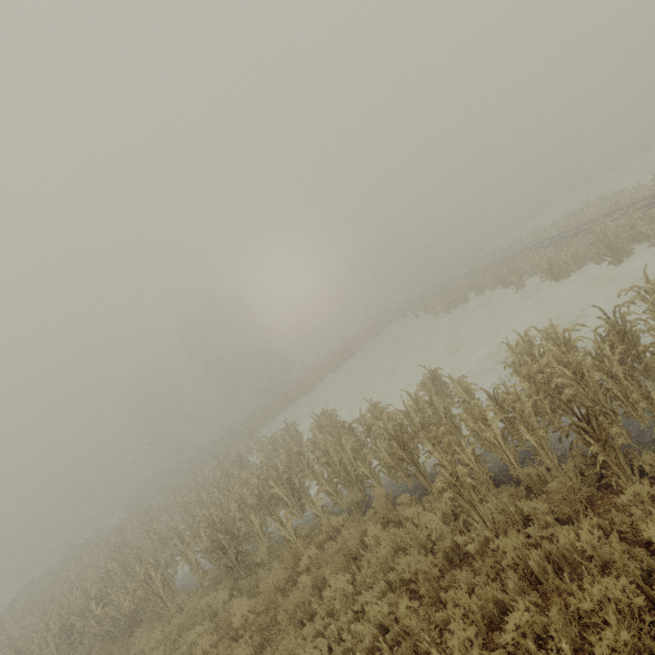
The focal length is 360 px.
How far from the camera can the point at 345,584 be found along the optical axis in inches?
275

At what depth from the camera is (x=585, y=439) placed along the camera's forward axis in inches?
211

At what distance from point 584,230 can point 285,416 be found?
28458 millimetres

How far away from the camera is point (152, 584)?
1146 cm

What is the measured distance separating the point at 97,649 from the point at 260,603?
8.38 metres

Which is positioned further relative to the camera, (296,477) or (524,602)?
(296,477)

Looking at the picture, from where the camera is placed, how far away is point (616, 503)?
538cm

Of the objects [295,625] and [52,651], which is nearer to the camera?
[295,625]

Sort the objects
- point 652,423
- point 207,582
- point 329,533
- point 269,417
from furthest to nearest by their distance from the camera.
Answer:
point 269,417, point 207,582, point 329,533, point 652,423

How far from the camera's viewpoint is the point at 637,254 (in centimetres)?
1503

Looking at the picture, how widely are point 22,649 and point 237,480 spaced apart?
920 cm

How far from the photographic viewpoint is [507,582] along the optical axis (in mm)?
4974

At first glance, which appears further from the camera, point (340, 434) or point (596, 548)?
point (340, 434)

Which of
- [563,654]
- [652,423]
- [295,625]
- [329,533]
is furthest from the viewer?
[329,533]

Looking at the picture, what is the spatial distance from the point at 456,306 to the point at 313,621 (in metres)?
25.3

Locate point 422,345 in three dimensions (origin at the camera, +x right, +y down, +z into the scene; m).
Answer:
(6.96, 1.33, 26.08)

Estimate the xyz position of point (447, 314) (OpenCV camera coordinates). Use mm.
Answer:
(9709, -1054, 28564)

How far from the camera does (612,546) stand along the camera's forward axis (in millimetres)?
4618

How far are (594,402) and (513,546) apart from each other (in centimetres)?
296
